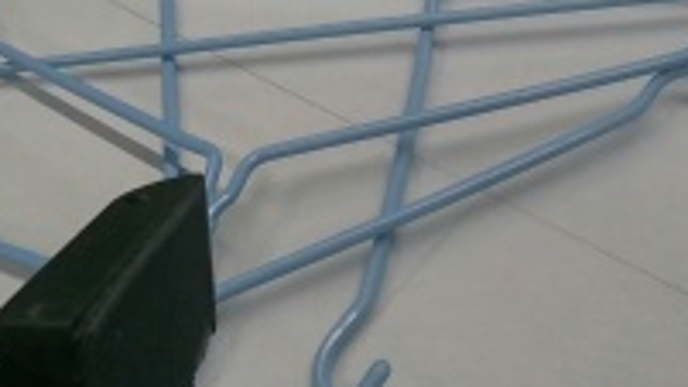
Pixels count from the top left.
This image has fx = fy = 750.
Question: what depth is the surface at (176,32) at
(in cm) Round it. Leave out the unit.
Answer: 27

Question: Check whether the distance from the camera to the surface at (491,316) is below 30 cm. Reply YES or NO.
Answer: YES.

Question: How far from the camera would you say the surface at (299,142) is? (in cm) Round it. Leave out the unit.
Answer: 22

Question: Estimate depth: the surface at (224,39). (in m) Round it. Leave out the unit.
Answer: 0.26

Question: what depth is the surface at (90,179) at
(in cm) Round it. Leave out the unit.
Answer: 23

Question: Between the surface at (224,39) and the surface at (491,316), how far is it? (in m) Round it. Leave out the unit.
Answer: 0.14

